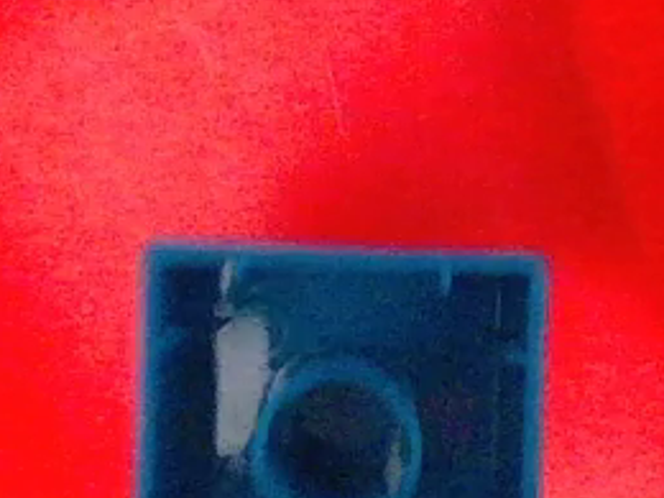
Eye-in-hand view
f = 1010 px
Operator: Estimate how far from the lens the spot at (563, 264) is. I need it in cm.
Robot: 13.4 centimetres.
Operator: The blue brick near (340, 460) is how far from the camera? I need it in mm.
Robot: 87 millimetres.
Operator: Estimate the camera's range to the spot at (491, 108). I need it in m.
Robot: 0.132 metres.
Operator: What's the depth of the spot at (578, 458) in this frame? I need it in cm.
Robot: 13.7 centimetres.
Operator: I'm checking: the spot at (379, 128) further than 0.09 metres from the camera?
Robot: Yes.
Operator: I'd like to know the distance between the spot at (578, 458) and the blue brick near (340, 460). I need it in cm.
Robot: 6.0 centimetres.
